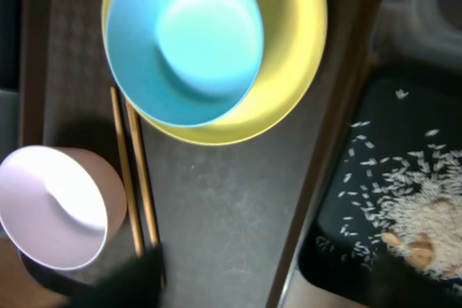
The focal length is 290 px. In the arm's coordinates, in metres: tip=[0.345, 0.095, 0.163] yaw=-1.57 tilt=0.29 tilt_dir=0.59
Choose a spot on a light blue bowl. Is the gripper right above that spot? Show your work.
Light blue bowl: at (185, 44)
Where the gripper would land: (298, 164)
Error right in the picture ≈ -0.100 m
Error up in the picture ≈ 0.103 m
Picture right, in the arm's axes = (cos(yaw), sin(yaw)) = (cos(-1.57), sin(-1.57)) = (0.001, -1.000)
Picture up, in the arm's axes = (-sin(yaw), cos(yaw)) = (1.000, 0.001)
Move = error right * picture right + error up * picture up = -0.100 * (0.001, -1.000) + 0.103 * (1.000, 0.001) = (0.103, 0.100) m
Target = tip + move = (0.345, 0.095) + (0.103, 0.100) = (0.448, 0.195) m
Distance to move = sqrt(0.103^2 + 0.100^2) = 0.144 m
Lined up (within 0.02 m)? 0.144 >= 0.02, so no
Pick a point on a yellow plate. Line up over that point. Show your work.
Yellow plate: at (293, 17)
Where the gripper would land: (298, 164)
Error right in the picture ≈ -0.006 m
Error up in the picture ≈ 0.120 m
Picture right, in the arm's axes = (cos(yaw), sin(yaw)) = (cos(-1.57), sin(-1.57)) = (0.001, -1.000)
Picture up, in the arm's axes = (-sin(yaw), cos(yaw)) = (1.000, 0.001)
Move = error right * picture right + error up * picture up = -0.006 * (0.001, -1.000) + 0.120 * (1.000, 0.001) = (0.120, 0.006) m
Target = tip + move = (0.345, 0.095) + (0.120, 0.006) = (0.465, 0.101) m
Distance to move = sqrt(0.120^2 + 0.006^2) = 0.120 m
Lined up before the move (within 0.02 m)? 0.120 >= 0.02, so no
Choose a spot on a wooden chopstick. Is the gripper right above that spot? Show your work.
Wooden chopstick: at (125, 166)
Where the gripper would land: (298, 164)
Error right in the picture ≈ -0.171 m
Error up in the picture ≈ -0.008 m
Picture right, in the arm's axes = (cos(yaw), sin(yaw)) = (cos(-1.57), sin(-1.57)) = (0.001, -1.000)
Picture up, in the arm's axes = (-sin(yaw), cos(yaw)) = (1.000, 0.001)
Move = error right * picture right + error up * picture up = -0.171 * (0.001, -1.000) + (-0.008) * (1.000, 0.001) = (-0.008, 0.171) m
Target = tip + move = (0.345, 0.095) + (-0.008, 0.171) = (0.337, 0.266) m
Distance to move = sqrt((-0.008)^2 + 0.171^2) = 0.171 m
Lined up (within 0.02 m)? 0.171 >= 0.02, so no
